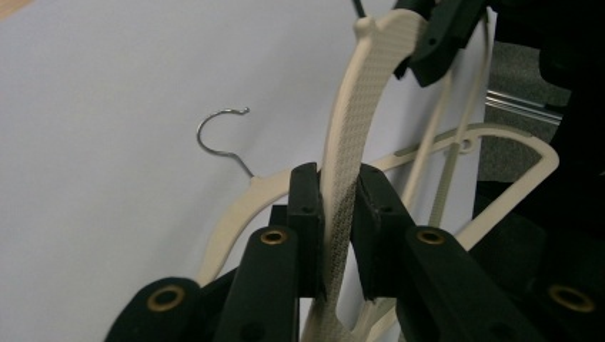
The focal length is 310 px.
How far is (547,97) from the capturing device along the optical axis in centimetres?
120.3

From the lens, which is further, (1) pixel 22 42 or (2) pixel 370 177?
(1) pixel 22 42

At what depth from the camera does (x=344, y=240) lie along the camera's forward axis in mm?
96

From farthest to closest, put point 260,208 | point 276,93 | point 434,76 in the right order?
point 276,93, point 260,208, point 434,76

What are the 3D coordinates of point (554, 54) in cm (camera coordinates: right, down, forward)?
(25.3, -11.7, 30.9)

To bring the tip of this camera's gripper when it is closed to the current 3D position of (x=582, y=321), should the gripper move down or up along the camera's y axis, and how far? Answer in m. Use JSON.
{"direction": "down", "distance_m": 0.018}

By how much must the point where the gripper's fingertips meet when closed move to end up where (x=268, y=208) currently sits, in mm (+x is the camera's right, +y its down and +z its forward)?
(-34, 19, 107)

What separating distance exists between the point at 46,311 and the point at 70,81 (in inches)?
8.05

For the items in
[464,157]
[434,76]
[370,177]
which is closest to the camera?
[370,177]

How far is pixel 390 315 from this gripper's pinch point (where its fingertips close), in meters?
0.11

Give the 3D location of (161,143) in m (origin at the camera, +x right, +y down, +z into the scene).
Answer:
(-0.114, -0.023, 0.249)

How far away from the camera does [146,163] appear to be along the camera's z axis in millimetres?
239

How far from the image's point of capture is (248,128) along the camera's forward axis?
259mm

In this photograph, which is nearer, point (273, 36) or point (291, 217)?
point (291, 217)

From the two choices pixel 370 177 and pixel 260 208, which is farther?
pixel 260 208

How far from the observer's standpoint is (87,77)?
0.29 m

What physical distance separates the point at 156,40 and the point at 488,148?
109.3 cm

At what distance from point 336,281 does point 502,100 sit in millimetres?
1381

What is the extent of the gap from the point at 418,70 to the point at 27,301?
25.1cm

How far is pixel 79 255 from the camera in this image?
0.20m

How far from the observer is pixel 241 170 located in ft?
0.78

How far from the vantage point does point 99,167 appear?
235 mm

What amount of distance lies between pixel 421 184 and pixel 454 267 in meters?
0.18

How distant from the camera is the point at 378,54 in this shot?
0.10 meters

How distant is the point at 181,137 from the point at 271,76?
0.10 m

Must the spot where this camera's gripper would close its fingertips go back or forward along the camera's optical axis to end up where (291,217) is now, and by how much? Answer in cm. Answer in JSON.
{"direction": "back", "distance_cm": 3.6}

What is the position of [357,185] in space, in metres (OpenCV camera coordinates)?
(0.017, 0.005, 0.097)
